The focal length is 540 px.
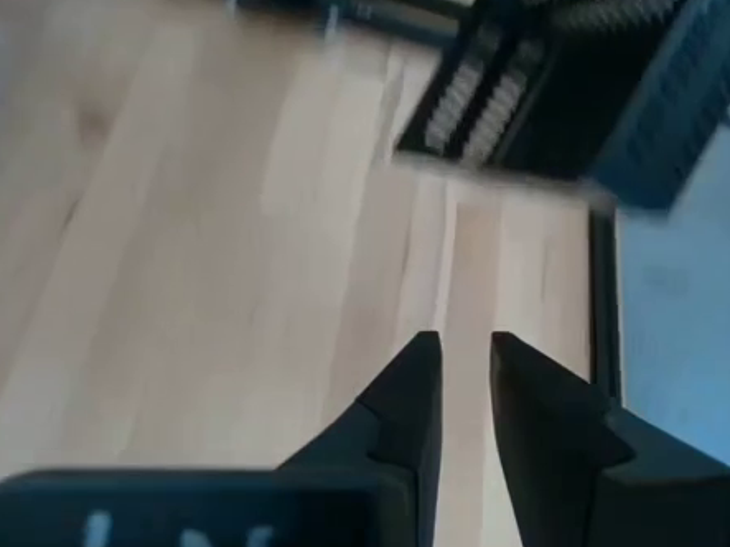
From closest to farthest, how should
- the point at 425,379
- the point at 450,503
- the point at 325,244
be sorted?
1. the point at 425,379
2. the point at 450,503
3. the point at 325,244

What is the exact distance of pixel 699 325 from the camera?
1.465 meters

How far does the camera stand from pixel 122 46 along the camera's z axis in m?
0.518

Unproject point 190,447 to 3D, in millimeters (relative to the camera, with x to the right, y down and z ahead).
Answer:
(-129, 129, 407)

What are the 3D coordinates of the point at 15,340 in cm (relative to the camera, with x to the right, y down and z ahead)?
(-25.6, 4.9, 41.1)

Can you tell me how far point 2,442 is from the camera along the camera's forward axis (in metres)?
0.386

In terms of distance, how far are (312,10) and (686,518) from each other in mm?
609

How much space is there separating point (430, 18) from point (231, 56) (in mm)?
226

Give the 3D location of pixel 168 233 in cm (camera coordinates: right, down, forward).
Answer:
(-16.4, -3.4, 46.3)

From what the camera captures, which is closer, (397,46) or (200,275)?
(200,275)

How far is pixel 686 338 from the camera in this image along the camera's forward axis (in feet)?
4.731

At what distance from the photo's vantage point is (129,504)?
35 millimetres

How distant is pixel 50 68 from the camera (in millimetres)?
496

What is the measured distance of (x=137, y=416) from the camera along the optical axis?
1.338 ft

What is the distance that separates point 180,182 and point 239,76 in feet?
0.427

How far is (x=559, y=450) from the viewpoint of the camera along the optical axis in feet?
0.217

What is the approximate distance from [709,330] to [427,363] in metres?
1.701

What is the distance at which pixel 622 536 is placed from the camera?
5.2cm

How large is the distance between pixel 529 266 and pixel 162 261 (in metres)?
0.337

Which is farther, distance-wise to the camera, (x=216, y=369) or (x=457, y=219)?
(x=457, y=219)

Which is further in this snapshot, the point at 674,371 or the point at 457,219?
the point at 674,371

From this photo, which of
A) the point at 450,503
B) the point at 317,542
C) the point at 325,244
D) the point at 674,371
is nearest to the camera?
the point at 317,542

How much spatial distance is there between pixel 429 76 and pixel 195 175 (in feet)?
0.893
